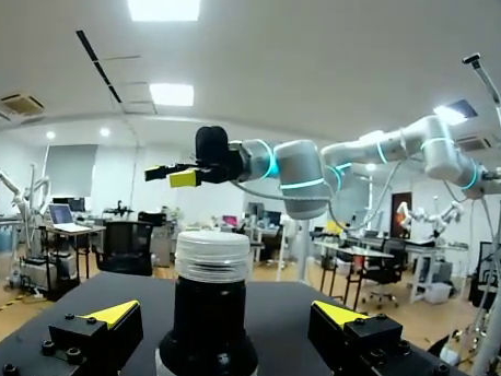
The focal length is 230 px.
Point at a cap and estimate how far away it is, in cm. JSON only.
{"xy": [209, 257], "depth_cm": 10.4}
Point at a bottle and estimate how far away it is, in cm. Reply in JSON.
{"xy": [205, 356], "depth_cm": 10.0}
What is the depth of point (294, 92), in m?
2.450
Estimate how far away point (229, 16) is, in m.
1.321
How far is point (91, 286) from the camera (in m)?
0.506
